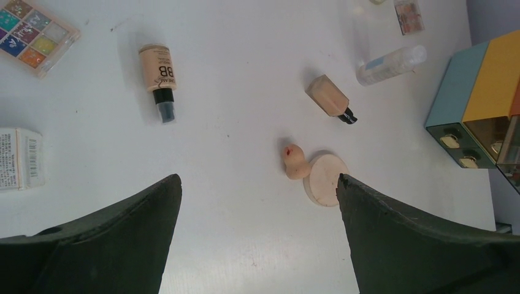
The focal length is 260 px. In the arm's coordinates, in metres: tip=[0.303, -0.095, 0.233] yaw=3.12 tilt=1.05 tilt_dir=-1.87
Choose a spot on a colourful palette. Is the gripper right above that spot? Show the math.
Colourful palette: pixel (38, 37)
Where the gripper would land: (187, 177)
Offset right in the image ≈ -0.166 m
Offset up in the image ≈ 0.155 m
Image right, in the arm's axes = (cos(yaw), sin(yaw)) = (cos(3.12), sin(3.12)) = (-1.000, 0.022)
Image up, in the arm's axes = (-sin(yaw), cos(yaw)) = (-0.022, -1.000)
Move = offset right × image right + offset up × image up = -0.166 × (-1.000, 0.022) + 0.155 × (-0.022, -1.000) = (0.163, -0.159) m
New position = tip + move = (0.303, -0.095) + (0.163, -0.159) = (0.466, -0.254) m
Distance to move = √(0.163² + (-0.159)²) = 0.228 m
Lined up (within 0.02 m)? 0.228 ≥ 0.02, so no
